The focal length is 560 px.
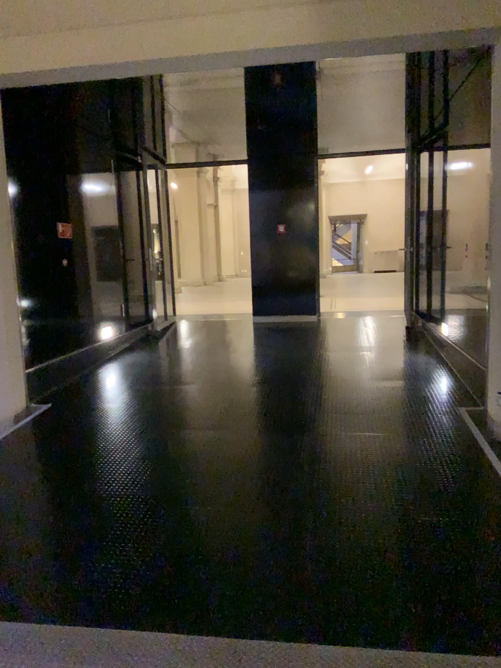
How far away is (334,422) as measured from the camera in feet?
13.6

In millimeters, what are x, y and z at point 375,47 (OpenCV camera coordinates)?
(923, -2043, 4055)

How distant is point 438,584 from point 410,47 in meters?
3.55

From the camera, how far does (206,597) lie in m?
2.37

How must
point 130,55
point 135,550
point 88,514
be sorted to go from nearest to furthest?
point 135,550 → point 88,514 → point 130,55

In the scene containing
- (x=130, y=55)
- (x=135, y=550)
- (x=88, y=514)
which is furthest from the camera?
(x=130, y=55)

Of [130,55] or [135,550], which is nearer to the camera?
[135,550]

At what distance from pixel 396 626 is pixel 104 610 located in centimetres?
120

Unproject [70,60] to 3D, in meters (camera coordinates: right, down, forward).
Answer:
(-1.40, -2.08, 4.33)

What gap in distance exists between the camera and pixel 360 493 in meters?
3.17

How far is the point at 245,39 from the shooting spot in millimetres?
4117

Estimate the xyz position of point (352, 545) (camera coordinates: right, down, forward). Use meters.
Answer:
(0.50, 1.06, 2.69)

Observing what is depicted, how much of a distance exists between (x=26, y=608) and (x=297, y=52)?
12.7 feet

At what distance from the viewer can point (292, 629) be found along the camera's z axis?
213 centimetres

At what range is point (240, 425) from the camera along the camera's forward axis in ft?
13.9

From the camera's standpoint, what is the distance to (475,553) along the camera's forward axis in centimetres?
258

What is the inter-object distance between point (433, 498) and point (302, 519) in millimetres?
749

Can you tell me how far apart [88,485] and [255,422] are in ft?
4.48

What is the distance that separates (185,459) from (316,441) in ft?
3.02

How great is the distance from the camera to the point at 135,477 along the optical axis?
11.6 feet

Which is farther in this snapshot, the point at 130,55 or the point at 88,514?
the point at 130,55

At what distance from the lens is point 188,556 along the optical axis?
8.83 feet
